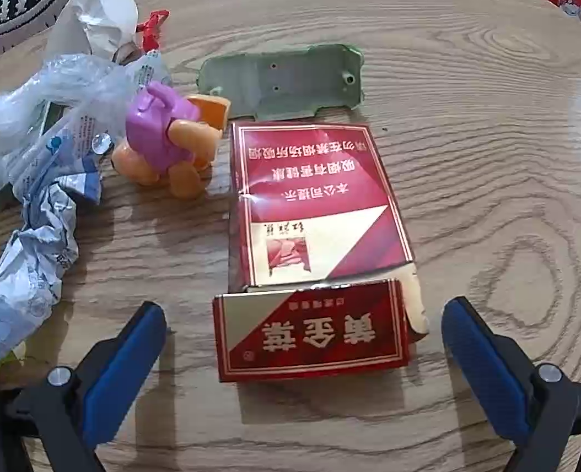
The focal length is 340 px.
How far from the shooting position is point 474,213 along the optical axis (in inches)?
5.26

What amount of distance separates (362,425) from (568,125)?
0.214 metres

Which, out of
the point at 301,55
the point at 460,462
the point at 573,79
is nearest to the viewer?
the point at 460,462

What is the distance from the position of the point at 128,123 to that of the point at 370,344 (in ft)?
0.369

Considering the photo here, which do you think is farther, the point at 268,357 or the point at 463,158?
the point at 463,158

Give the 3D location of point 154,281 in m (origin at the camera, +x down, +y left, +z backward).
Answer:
(0.019, 0.056, -0.131)

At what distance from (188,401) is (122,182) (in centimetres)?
11.0

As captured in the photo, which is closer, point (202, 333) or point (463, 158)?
point (202, 333)

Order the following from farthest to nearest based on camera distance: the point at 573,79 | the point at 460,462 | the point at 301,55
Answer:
the point at 573,79 → the point at 301,55 → the point at 460,462

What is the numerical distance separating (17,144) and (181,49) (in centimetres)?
14.0

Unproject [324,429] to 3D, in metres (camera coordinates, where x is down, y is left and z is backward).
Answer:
(0.066, -0.011, -0.101)

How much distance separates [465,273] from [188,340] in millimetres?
110

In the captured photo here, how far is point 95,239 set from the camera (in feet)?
0.465

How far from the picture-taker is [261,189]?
11.5cm

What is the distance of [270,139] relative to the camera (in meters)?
0.123

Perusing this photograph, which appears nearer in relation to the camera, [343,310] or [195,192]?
[343,310]

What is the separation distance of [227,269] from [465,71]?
0.624 ft

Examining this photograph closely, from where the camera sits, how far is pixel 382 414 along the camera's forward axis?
0.102 metres

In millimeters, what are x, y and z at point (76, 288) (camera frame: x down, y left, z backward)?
(25, 97, -131)

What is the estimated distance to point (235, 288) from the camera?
11.1 cm

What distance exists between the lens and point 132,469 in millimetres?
95

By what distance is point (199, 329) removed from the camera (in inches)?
4.76

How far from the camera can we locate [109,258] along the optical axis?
13.7 cm
